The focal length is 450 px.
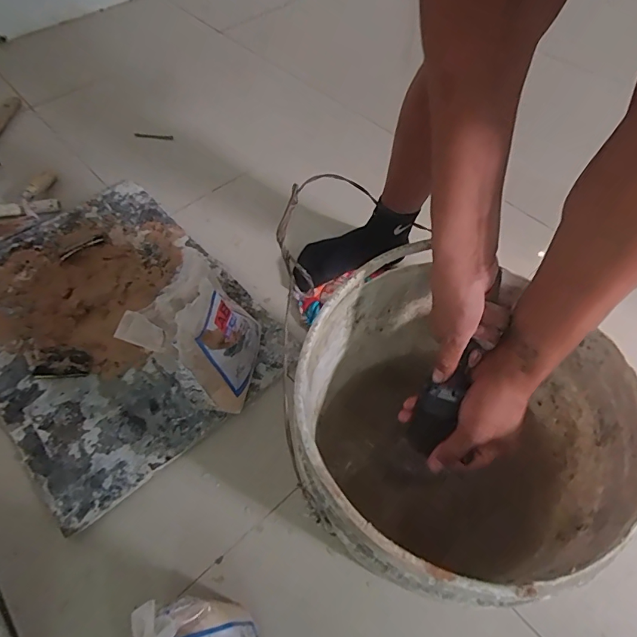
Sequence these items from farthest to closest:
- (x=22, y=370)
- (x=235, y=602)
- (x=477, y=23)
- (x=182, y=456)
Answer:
(x=22, y=370) → (x=182, y=456) → (x=235, y=602) → (x=477, y=23)

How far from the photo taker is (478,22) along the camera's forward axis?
0.944 feet

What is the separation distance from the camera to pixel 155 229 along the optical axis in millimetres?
914

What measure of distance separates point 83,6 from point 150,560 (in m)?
1.649

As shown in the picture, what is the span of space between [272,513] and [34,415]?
0.401 meters

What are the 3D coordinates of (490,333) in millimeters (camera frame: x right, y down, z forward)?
(156, 13, 404)

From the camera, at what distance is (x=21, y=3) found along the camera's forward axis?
1.296 meters

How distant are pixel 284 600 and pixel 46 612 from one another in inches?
11.37

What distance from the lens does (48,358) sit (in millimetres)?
739

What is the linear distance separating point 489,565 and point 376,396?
21.6 centimetres

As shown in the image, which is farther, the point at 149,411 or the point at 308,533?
the point at 149,411

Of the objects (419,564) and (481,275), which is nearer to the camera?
(419,564)

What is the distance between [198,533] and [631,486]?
0.508 meters

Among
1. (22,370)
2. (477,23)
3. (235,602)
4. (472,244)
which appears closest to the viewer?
(477,23)

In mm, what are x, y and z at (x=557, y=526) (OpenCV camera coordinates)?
(240, 209, 448)

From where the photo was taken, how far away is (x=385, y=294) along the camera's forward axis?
47.7 centimetres

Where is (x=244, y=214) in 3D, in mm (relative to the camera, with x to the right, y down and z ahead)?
(-162, -226, 972)

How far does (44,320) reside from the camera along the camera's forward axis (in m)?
0.785

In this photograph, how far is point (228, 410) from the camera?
66.8 centimetres

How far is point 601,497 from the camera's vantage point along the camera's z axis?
39.4 cm

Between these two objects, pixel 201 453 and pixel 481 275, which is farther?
pixel 201 453

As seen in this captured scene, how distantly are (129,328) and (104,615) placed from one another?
35.4cm

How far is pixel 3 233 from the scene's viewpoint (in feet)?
2.989
